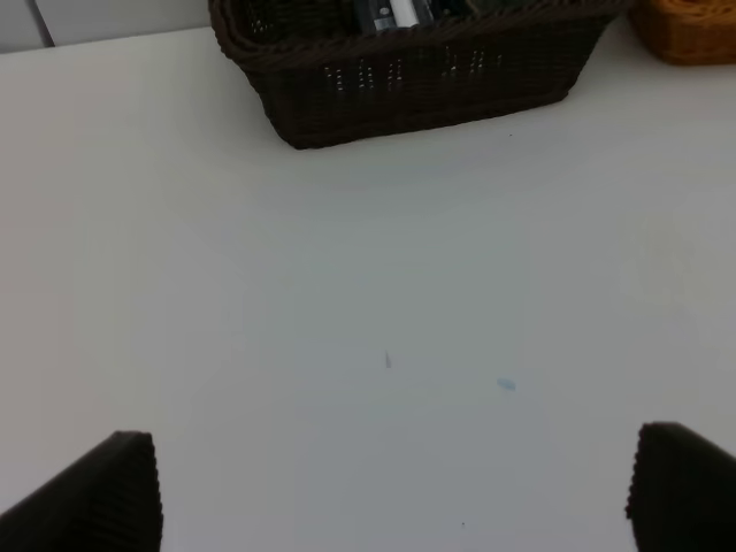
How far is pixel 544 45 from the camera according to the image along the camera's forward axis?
499mm

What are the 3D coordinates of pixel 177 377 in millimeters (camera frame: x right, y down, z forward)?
(-118, 58, 420)

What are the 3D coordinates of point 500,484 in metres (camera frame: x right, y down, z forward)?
(0.068, 0.110, 0.378)

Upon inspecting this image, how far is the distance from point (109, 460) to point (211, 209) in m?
0.41

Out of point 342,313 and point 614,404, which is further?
point 342,313

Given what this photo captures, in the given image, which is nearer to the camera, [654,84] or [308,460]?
[308,460]

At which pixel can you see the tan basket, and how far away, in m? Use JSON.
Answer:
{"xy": [690, 22], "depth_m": 0.538}

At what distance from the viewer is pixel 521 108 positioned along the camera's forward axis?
0.56 meters

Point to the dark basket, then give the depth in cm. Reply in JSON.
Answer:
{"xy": [424, 82], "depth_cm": 50.3}

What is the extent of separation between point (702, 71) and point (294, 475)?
47.6 cm

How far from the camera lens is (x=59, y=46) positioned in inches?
24.52

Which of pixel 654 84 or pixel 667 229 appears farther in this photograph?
pixel 654 84

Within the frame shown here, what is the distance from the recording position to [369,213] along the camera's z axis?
0.50 meters

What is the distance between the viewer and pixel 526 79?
529 millimetres

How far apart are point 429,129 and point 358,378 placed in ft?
0.75

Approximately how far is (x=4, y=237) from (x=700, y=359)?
0.46 meters

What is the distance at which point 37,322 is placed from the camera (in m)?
0.45

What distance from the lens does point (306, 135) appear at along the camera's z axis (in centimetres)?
52.3

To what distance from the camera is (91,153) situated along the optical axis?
1.766ft
